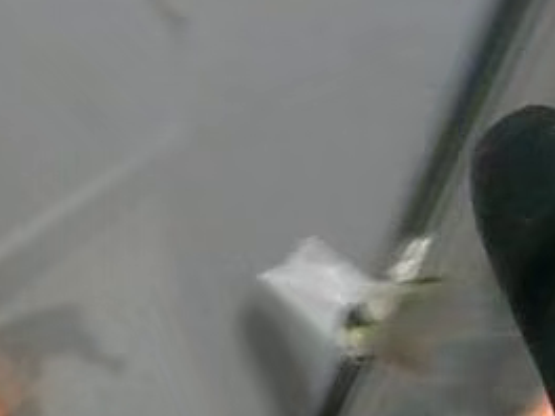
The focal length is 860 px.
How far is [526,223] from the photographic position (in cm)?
9.2

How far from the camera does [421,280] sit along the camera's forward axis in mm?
204

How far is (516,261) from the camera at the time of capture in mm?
95

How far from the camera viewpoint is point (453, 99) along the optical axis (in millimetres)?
169

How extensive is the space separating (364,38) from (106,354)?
0.276 meters

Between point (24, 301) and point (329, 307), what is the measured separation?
0.272 metres

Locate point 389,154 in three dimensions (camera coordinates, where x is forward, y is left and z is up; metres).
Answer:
(0.189, -0.024, 0.012)

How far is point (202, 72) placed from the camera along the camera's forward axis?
22.2 cm

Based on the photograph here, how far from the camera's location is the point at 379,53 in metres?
0.175

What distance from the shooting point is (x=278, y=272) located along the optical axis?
0.809 feet

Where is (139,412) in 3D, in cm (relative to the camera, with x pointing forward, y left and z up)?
(41.7, 6.7, -9.8)

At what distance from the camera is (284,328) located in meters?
0.262

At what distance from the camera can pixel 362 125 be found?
189 millimetres

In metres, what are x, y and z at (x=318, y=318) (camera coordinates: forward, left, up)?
(0.244, -0.011, -0.030)
